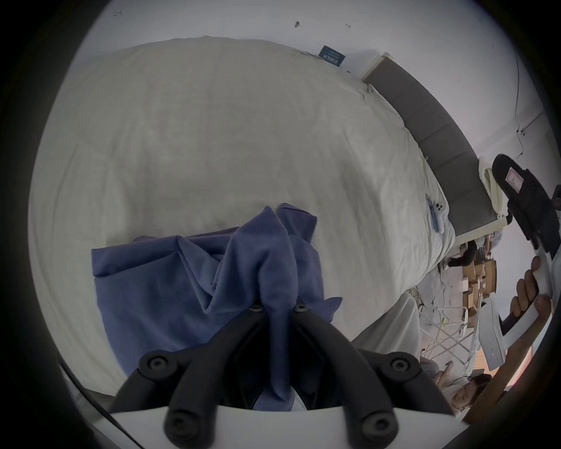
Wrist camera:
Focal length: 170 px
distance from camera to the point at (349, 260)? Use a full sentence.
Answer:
Measured from the camera, the point at (349, 260) is 0.244 meters away.
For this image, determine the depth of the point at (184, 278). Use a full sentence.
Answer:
Relative to the camera, the point at (184, 278) sits at a depth of 0.138 meters.
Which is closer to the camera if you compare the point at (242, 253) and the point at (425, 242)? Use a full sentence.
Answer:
Looking at the point at (242, 253) and the point at (425, 242), the camera sits closer to the point at (242, 253).
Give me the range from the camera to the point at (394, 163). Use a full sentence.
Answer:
The point at (394, 163) has a depth from the camera of 0.421 meters.
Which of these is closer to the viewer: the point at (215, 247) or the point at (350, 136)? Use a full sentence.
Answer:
Between the point at (350, 136) and the point at (215, 247), the nearer to the camera turns out to be the point at (215, 247).
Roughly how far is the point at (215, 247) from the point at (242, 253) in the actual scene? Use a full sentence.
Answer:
The point at (215, 247) and the point at (242, 253) are 0.045 meters apart.
